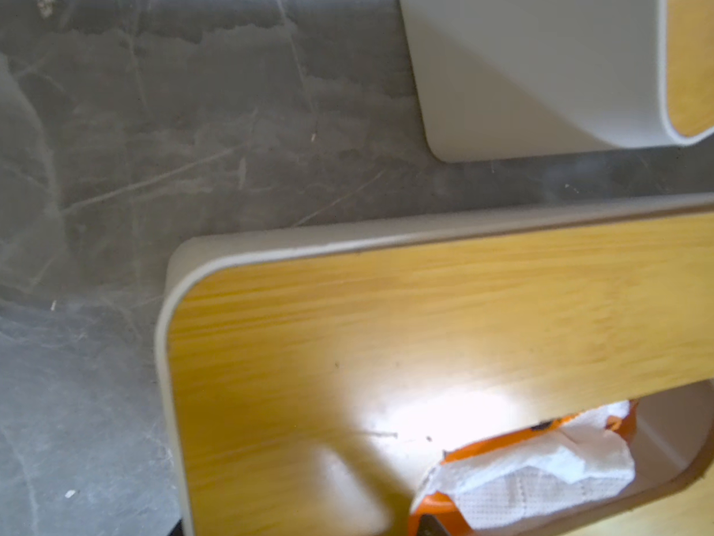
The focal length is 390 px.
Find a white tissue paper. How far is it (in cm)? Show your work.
Location: (569, 468)
Edge pixels: (517, 444), (541, 515)
Apparent size = √((541 − 517)² + (515 − 444)²) = 75 px
Actual size ≈ 2.3 cm
Distance = focal length × actual size / apparent size = 390 × 2.3 / 75 = 12.0 cm
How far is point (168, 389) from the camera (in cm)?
7.2
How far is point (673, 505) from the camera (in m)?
0.13
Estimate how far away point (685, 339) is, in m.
0.11
